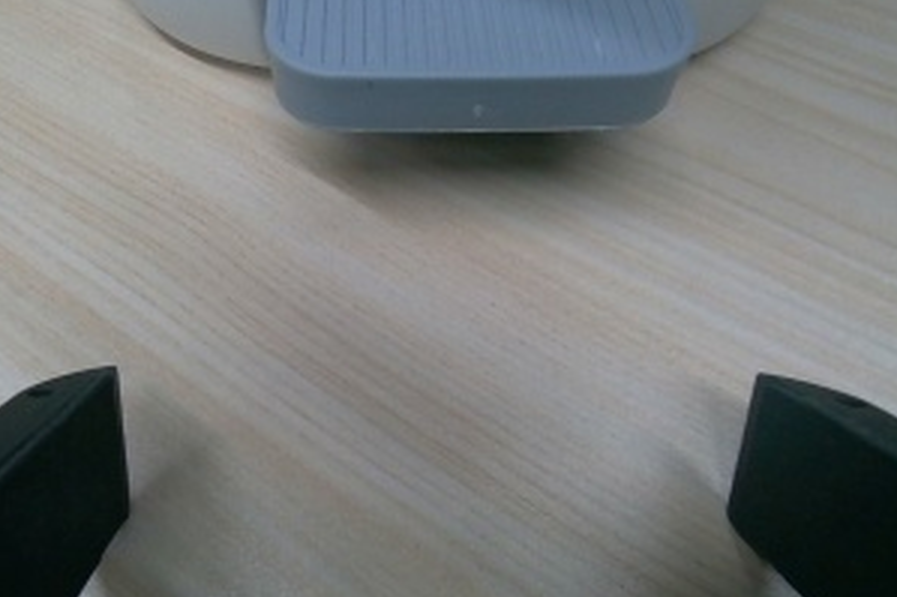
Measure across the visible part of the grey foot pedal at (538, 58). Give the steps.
Real size ≈ 6.2 cm
Edge pixels: (271, 58), (685, 58)
Apparent size = 685 − 271 = 414 px
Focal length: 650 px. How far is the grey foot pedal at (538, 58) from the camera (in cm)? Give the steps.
Depth = focal length × real size / apparent size = 650 × 6.2 / 414 = 9.7 cm
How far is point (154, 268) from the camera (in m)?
0.118
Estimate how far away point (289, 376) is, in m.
0.108
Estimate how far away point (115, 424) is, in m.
0.078
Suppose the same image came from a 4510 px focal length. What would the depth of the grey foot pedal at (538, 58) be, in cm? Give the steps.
Depth = focal length × real size / apparent size = 4510 × 6.2 / 414 = 67.5 cm
